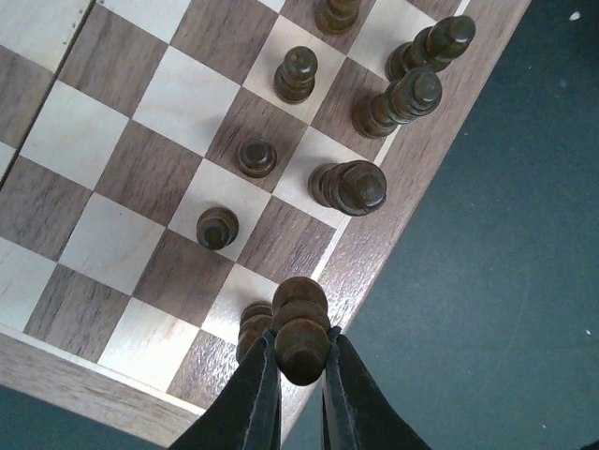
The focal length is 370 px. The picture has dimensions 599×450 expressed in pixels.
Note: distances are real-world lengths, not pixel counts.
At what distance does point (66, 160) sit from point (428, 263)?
16.2cm

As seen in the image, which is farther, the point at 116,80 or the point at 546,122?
the point at 546,122

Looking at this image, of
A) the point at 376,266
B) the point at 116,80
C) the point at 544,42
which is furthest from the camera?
the point at 544,42

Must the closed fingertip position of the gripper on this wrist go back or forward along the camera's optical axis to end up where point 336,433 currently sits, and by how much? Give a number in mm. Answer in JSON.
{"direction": "back", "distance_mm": 38}

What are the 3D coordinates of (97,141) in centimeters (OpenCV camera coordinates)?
(-7.5, -3.2, 13.4)

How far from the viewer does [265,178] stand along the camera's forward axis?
144 mm

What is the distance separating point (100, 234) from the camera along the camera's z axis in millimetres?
139

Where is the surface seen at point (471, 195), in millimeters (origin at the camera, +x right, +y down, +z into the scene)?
(84, -16, 181)

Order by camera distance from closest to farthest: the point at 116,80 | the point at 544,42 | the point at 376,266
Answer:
the point at 116,80 → the point at 376,266 → the point at 544,42

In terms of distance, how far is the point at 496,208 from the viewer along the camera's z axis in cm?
18.3

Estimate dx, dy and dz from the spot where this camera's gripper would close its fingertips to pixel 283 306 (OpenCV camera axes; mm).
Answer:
(-5, -12, 3)

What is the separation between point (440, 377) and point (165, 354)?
5.37 inches

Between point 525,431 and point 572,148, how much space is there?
0.153 m

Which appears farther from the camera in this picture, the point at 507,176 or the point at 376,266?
the point at 507,176

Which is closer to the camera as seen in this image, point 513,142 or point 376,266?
point 376,266

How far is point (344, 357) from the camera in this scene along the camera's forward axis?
76 millimetres

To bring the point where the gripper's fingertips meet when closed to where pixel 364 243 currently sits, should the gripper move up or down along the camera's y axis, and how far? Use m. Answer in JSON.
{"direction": "up", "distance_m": 0.026}

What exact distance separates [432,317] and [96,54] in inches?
7.27

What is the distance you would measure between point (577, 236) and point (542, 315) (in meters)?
0.045

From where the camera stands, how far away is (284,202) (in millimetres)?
146

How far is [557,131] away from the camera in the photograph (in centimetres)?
18.2

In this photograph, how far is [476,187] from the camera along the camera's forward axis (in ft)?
0.592

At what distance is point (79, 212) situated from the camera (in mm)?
137

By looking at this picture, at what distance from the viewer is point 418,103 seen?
10.3 centimetres

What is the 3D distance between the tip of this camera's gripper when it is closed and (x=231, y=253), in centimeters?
6.1

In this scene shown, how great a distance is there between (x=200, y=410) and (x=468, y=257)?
0.470 feet

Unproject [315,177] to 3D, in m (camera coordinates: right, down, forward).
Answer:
(0.006, -0.019, 0.143)
